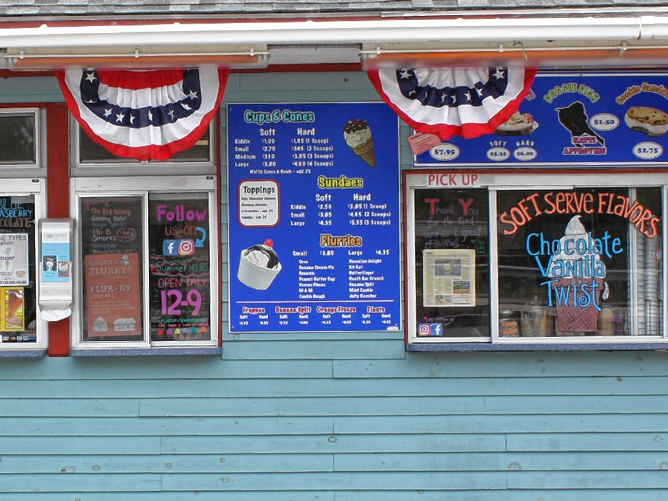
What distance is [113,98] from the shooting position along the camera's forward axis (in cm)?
783

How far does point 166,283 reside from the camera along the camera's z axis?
8490mm

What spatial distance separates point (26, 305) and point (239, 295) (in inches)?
57.5

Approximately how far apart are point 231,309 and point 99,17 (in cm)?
211

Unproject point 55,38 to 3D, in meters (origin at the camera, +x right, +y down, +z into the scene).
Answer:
(-1.65, -1.26, 7.37)

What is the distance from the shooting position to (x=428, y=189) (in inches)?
344

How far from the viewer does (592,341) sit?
29.0 ft

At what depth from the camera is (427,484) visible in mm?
8655

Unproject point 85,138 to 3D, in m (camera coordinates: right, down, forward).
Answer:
(-1.69, -0.76, 8.50)

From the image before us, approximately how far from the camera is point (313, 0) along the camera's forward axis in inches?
329

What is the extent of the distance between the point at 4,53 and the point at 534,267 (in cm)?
382

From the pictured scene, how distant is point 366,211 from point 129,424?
2.14 metres

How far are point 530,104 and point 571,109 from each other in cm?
28

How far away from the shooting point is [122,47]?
24.6ft

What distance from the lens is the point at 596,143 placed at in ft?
29.1

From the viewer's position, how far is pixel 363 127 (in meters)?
8.67

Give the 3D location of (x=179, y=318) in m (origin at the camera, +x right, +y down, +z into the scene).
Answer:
(-1.04, 0.46, 8.50)

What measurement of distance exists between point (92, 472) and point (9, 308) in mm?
1250
